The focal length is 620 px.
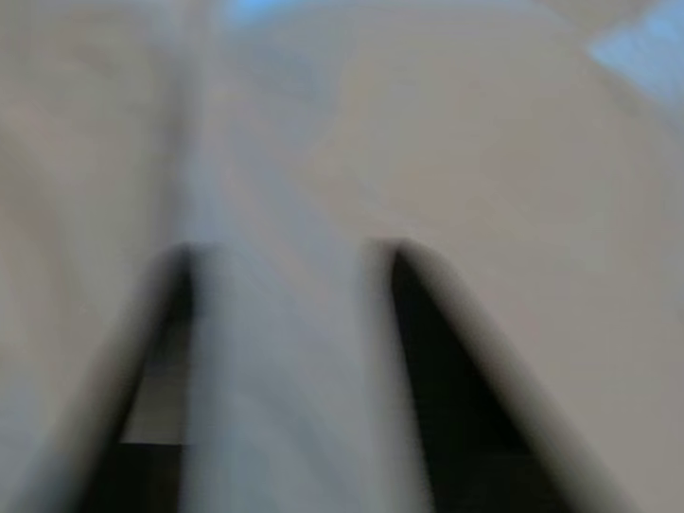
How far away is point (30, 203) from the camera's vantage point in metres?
0.304

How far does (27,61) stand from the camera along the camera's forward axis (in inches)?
12.30

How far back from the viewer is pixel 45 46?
31.8cm

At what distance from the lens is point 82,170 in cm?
31.2

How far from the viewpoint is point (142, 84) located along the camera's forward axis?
1.106 ft

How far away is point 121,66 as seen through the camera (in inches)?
13.19

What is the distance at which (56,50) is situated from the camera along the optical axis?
0.320m

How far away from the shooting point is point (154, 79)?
13.50 inches

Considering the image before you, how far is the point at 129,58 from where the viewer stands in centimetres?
33.9
